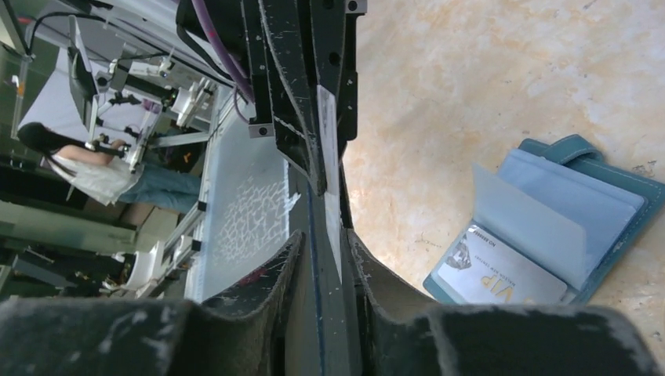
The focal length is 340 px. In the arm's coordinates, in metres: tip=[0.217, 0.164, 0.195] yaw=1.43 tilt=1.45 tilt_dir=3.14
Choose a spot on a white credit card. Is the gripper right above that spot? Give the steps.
White credit card: pixel (490, 274)
Spot straight below the gripper: (506, 295)
Gap right in the picture ≈ -0.008 m
Gap up in the picture ≈ 0.018 m
Picture right, in the arm's axes = (cos(yaw), sin(yaw)) = (cos(1.43), sin(1.43)) = (0.140, 0.990)
Picture up, in the arm's axes = (-sin(yaw), cos(yaw)) = (-0.990, 0.140)
Move = gap right × picture right + gap up × picture up = -0.008 × (0.140, 0.990) + 0.018 × (-0.990, 0.140) = (-0.019, -0.005) m
New position = tip + move = (0.217, 0.164) + (-0.019, -0.005) = (0.198, 0.159) m
Distance to move = √((-0.019)² + (-0.005)²) = 0.01965 m
Lined up (within 0.02 m)? 0.01965 < 0.02, so yes
